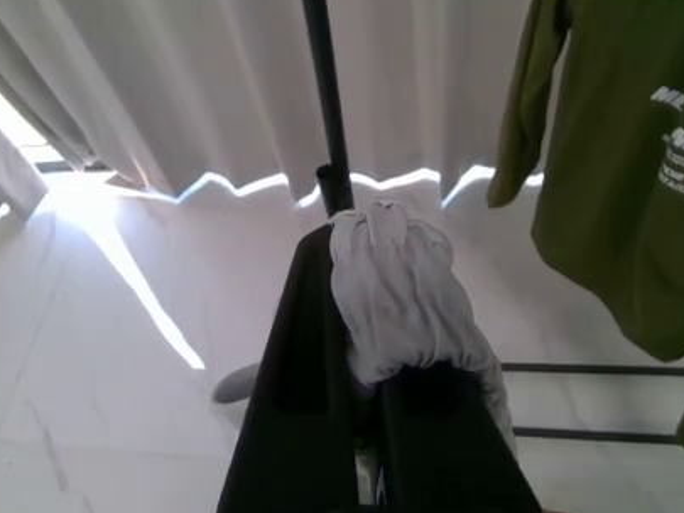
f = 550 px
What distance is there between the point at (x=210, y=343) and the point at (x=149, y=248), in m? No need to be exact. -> ~0.4 m
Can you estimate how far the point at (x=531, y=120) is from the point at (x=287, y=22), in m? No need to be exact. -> ~0.7 m
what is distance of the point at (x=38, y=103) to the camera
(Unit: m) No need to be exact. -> ~1.5 m
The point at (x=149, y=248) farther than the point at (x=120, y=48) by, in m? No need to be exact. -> ~0.3 m
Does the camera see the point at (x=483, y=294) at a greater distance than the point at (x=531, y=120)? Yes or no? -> yes
